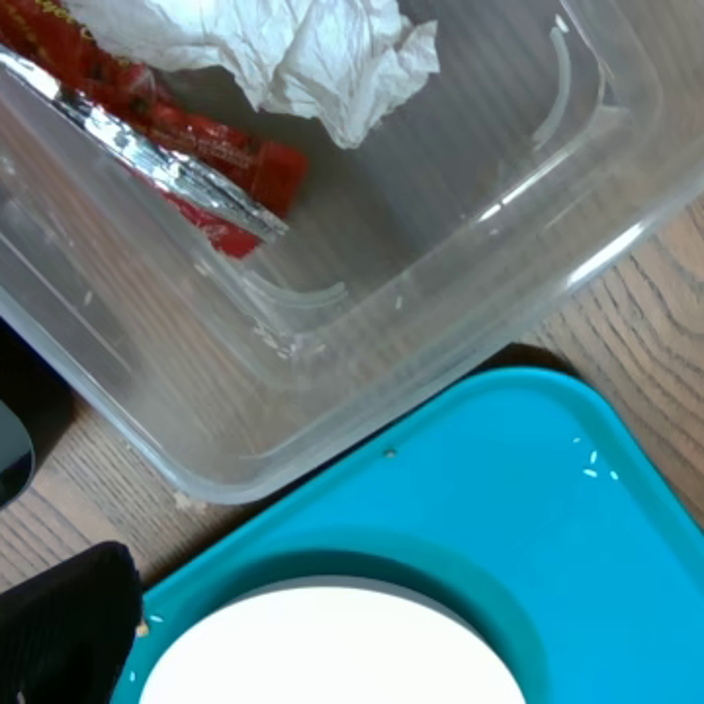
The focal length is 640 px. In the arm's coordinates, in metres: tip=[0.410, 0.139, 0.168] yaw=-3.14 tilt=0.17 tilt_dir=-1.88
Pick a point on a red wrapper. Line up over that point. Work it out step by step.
Red wrapper: pixel (231, 147)
Where the gripper would land: (422, 313)
Gap right in the picture ≈ -0.064 m
Gap up in the picture ≈ 0.064 m
Picture right, in the arm's axes = (cos(yaw), sin(yaw)) = (cos(-3.14), sin(-3.14)) = (-1.000, -0.002)
Picture up, in the arm's axes = (-sin(yaw), cos(yaw)) = (0.002, -1.000)
Move = gap right × picture right + gap up × picture up = -0.064 × (-1.000, -0.002) + 0.064 × (0.002, -1.000) = (0.064, -0.064) m
New position = tip + move = (0.410, 0.139) + (0.064, -0.064) = (0.474, 0.075) m
Distance to move = √(0.064² + (-0.064)²) = 0.091 m
Lined up before the move (within 0.02 m)? 0.091 ≥ 0.02, so no
